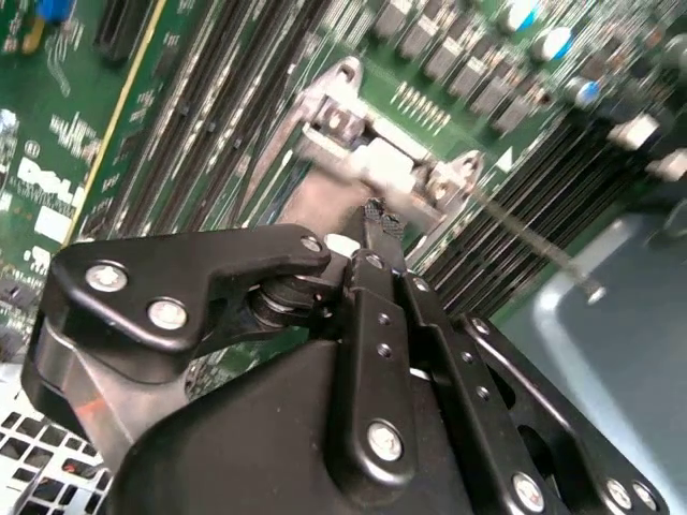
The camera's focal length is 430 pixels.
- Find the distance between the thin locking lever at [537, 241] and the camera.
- About 17.2 centimeters.
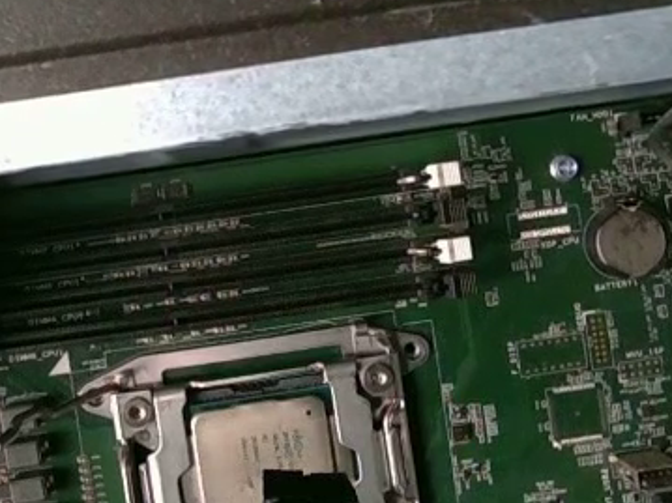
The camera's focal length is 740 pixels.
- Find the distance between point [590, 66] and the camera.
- About 7.2 centimeters.
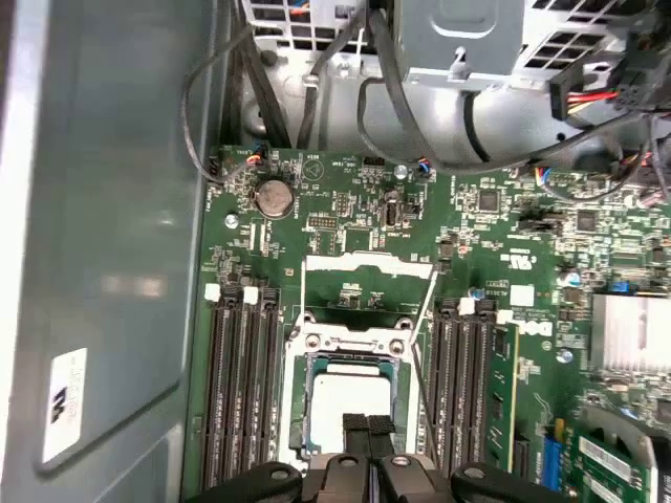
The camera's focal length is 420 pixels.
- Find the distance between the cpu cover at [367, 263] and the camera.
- About 23.6 centimeters.
